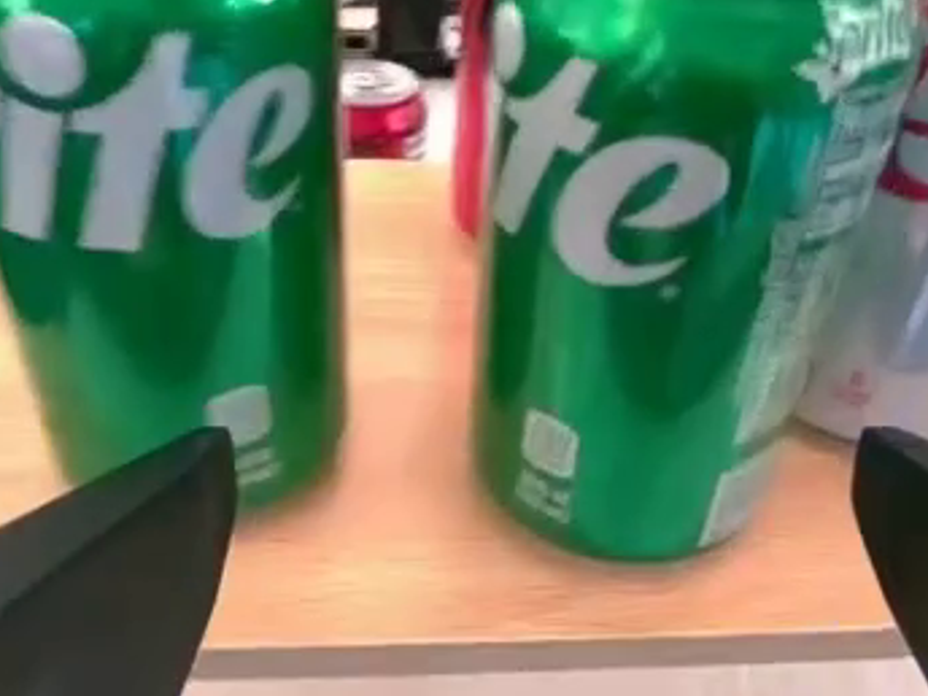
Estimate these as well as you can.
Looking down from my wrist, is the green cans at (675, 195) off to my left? no
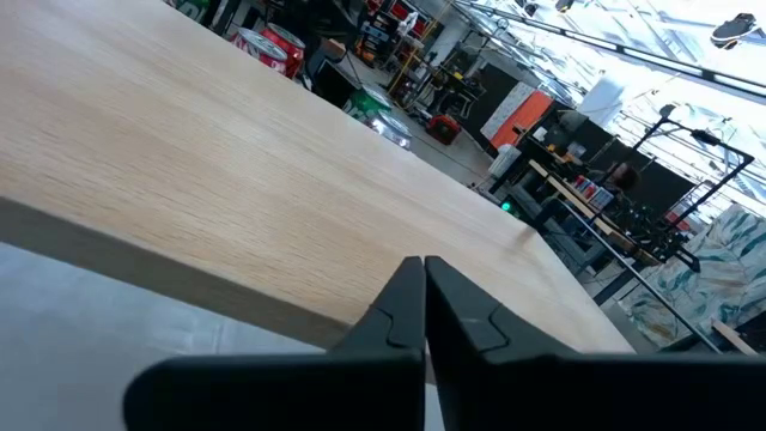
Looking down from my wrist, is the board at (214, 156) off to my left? yes
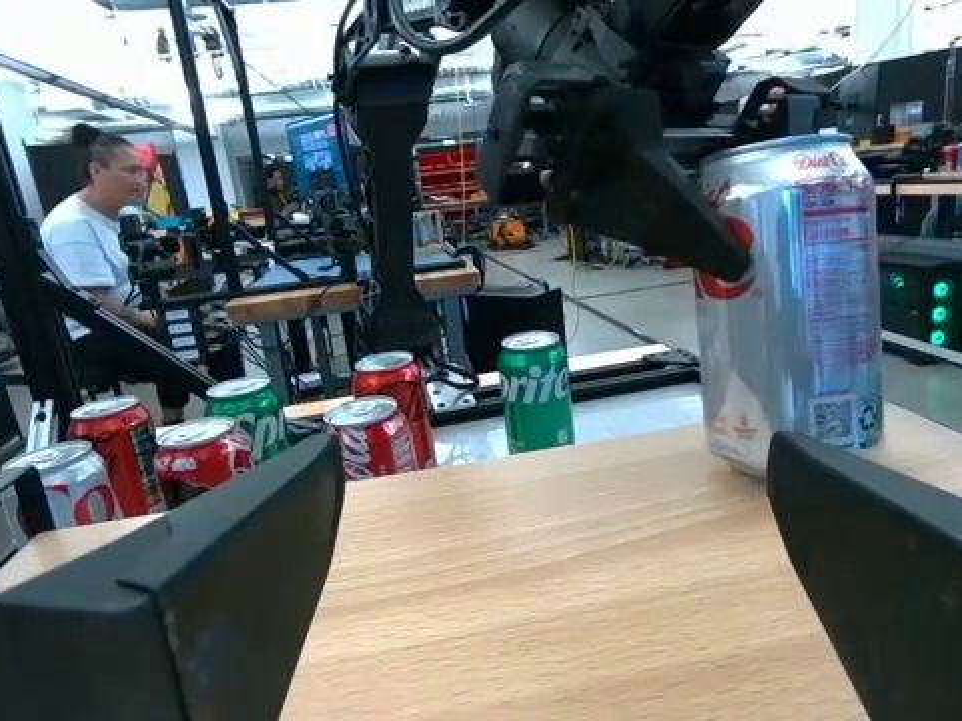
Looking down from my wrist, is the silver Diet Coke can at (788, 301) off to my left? no
